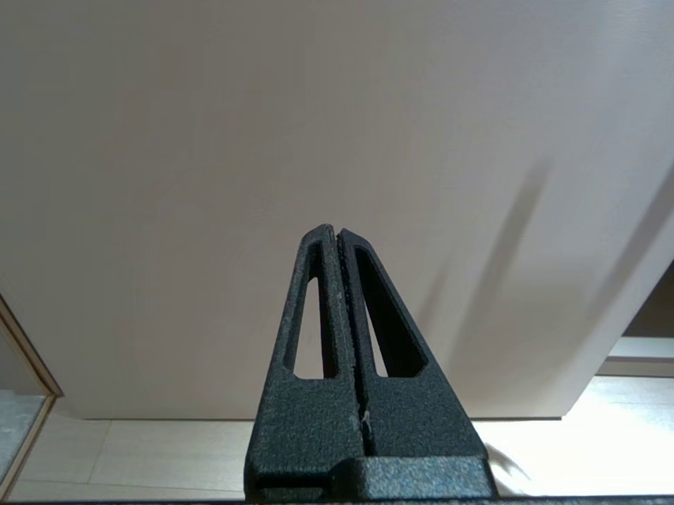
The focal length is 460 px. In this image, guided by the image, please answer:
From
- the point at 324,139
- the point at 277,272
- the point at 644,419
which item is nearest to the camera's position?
the point at 324,139

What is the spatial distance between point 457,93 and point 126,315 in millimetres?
539

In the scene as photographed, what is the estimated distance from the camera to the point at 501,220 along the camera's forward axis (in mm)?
593

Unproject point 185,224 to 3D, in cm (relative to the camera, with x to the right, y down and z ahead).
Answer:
(-19.2, -3.5, 56.6)

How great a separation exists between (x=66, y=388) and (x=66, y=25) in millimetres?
627

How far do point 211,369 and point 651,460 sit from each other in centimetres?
78.9

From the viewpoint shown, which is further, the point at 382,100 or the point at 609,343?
the point at 609,343

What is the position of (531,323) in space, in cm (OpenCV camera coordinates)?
(29.1, 10.9, 72.1)

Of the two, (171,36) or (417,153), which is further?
(417,153)

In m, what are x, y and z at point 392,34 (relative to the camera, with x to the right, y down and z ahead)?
(0.051, -0.207, 0.444)

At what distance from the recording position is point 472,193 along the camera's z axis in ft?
1.85

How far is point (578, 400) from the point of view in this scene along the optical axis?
0.86 m

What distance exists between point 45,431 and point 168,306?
0.43 m

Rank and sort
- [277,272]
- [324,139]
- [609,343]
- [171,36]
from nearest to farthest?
[171,36] < [324,139] < [277,272] < [609,343]

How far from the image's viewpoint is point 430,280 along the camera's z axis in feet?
2.13

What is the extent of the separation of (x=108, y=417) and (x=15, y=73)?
65.1 cm

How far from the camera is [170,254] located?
594 mm

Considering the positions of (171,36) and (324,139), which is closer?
(171,36)

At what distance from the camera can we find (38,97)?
1.493 feet

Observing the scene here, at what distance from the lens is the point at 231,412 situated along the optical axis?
837 mm

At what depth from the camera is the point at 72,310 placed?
0.65 meters

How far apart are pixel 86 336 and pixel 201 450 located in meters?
0.30

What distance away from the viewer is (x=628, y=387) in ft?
3.18
